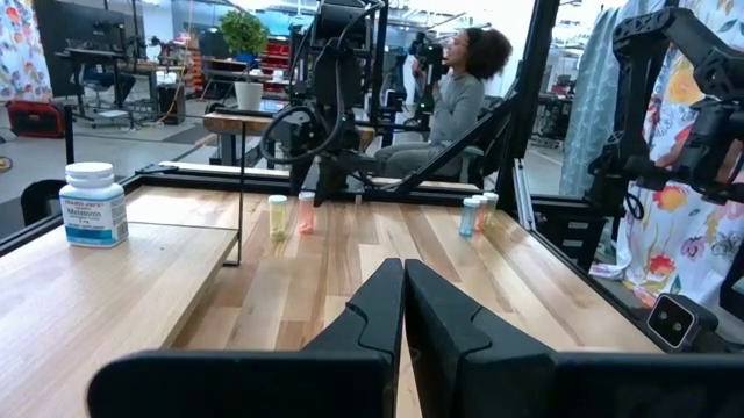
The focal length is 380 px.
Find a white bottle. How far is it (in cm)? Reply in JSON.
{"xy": [94, 203], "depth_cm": 38.0}
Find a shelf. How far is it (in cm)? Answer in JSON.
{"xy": [174, 226], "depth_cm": 46.9}
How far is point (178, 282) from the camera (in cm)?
36.2
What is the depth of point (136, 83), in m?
4.253
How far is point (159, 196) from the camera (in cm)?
68.7
